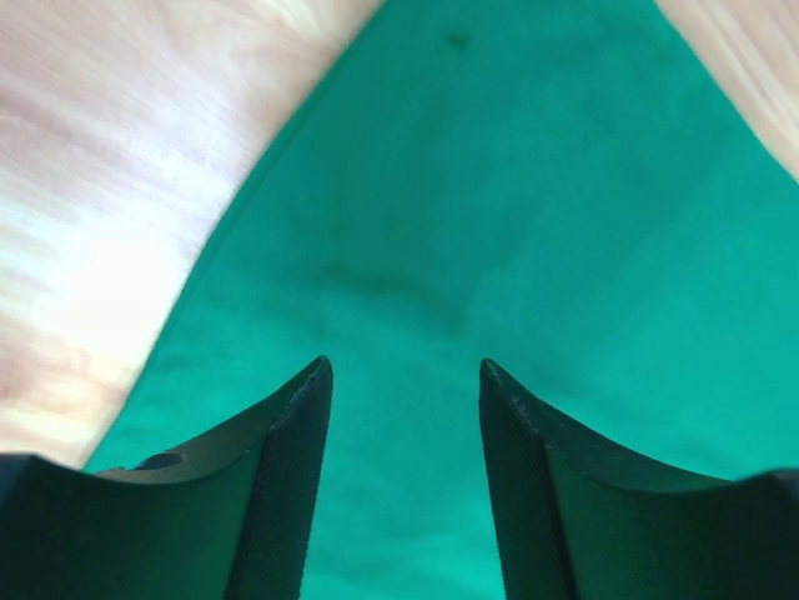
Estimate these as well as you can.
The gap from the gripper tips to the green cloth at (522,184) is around 68 mm.
